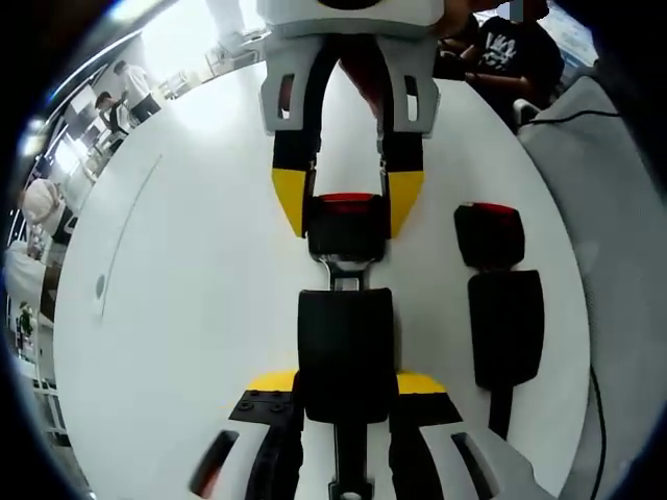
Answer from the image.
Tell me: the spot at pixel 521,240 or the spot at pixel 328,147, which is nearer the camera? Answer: spot at pixel 521,240
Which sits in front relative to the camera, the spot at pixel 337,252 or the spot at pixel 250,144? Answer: spot at pixel 337,252
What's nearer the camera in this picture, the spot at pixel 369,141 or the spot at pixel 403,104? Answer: spot at pixel 403,104
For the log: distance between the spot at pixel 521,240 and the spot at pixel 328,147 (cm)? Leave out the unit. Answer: 18.4
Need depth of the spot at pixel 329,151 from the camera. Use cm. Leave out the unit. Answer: 18.7
